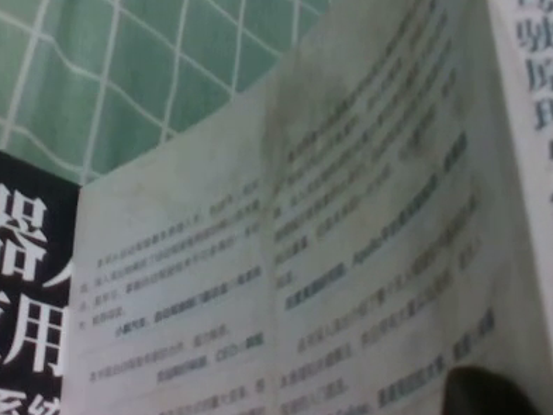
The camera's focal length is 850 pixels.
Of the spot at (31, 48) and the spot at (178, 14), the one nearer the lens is the spot at (31, 48).
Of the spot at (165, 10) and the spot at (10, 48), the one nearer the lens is the spot at (10, 48).
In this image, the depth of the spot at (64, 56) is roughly 36.7 centimeters.
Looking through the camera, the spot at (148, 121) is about 39.6 centimeters away.
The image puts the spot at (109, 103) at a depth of 38.0 centimeters.
